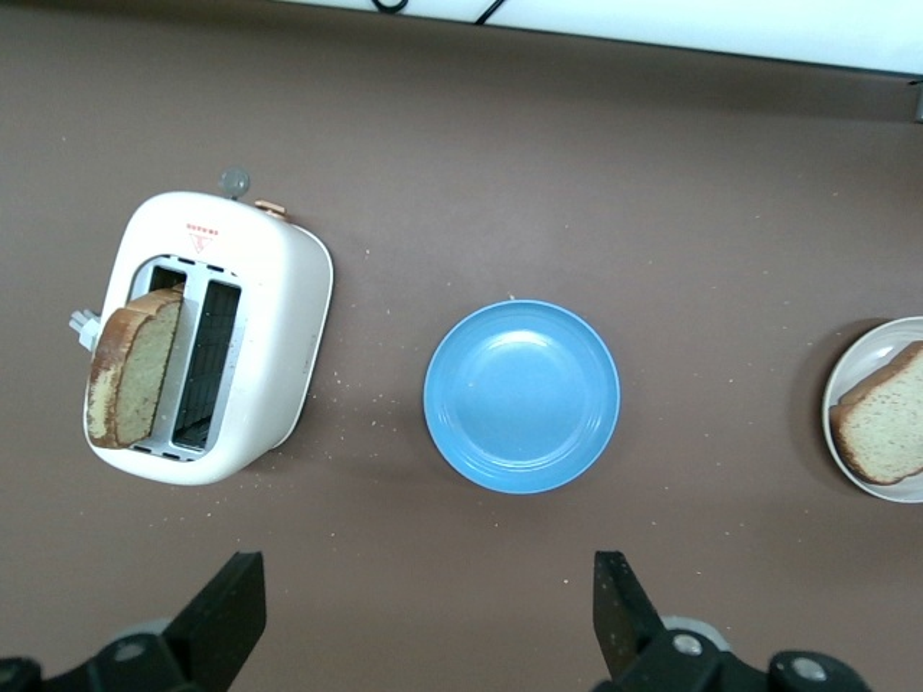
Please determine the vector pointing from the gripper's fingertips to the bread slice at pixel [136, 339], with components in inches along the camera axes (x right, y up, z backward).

(-8.0, 2.8, -7.6)

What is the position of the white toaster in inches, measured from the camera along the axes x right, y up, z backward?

(-6.1, 2.3, -16.1)

